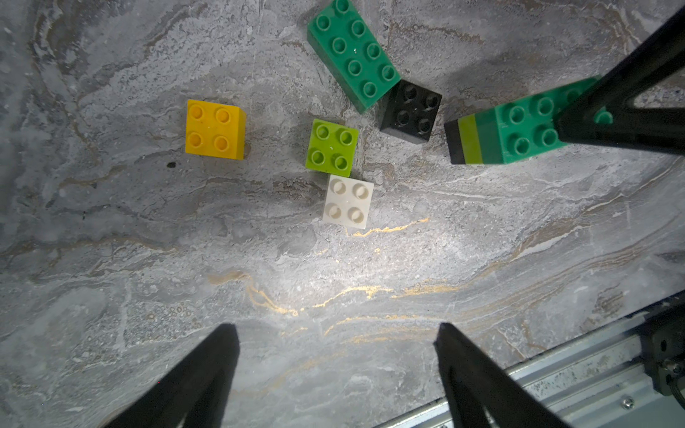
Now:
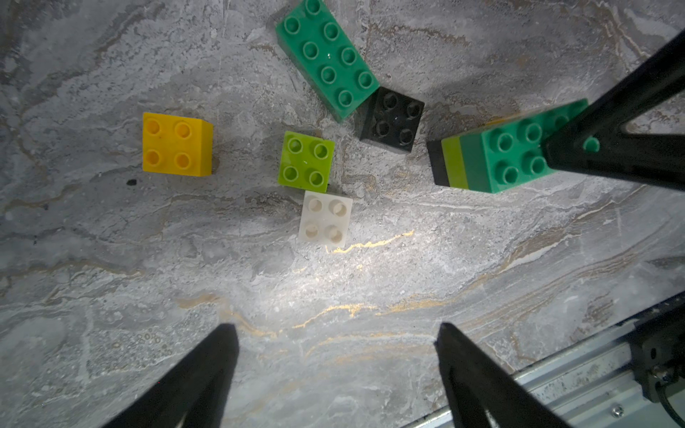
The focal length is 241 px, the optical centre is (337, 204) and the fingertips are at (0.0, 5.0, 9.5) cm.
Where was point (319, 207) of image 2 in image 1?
[343, 190]
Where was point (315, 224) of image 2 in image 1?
[339, 206]
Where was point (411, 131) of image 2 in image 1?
[429, 121]
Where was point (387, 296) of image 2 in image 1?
[402, 280]
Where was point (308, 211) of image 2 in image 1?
[333, 194]
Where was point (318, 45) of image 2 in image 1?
[346, 40]
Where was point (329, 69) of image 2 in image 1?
[355, 63]
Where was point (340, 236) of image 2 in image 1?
[362, 218]
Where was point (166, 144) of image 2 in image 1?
[207, 128]
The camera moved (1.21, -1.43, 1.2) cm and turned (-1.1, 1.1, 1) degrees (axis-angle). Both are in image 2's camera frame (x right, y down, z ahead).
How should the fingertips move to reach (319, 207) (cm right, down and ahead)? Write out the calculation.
In image 1: (343, 190)
Lens distortion: small, but non-square pixels can throw off triangulation
Depth by eye ≈ 15.2 cm
Right of the camera = (x - centre x) * depth / focal length = (319 - 337) * 15.2 / 241 = -1.1 cm
Down from the camera = (y - centre y) * depth / focal length = (207 - 204) * 15.2 / 241 = 0.2 cm
Offset = (right, down, depth) - fingertips = (-1.1, 0.2, 15.2) - (0.0, 5.0, 9.5) = (-1.1, -4.8, 5.7) cm
Between the fingers? no
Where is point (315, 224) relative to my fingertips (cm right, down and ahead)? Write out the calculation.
In image 1: (339, 206)
Lens distortion: small
Without the rotation = (339, 206) rotated by (1.1, -1.1, -1) degrees = (334, 201)
Disparity in y = 201 - 224 = -23 px
Pixels from centre = 201 - 204 = -3 px
Depth = (focal length * move down - pixels from centre * move ahead) / disparity = (241 * (-1.43) - (-3) * 1.2) / (-23) = (-344.63 - (-3.6)) / (-23) = -341.03 / (-23) = 14.8 cm
Right of the camera = (x - centre x) * depth / focal length = (315 - 337) * 14.8 / 241 = -1.4 cm
Down from the camera = (y - centre y) * depth / focal length = (224 - 204) * 14.8 / 241 = 1.2 cm
Offset = (right, down, depth) - fingertips = (-1.4, 1.2, 14.8) - (0.0, 5.0, 9.5) = (-1.4, -3.8, 5.3) cm
Between the fingers? no
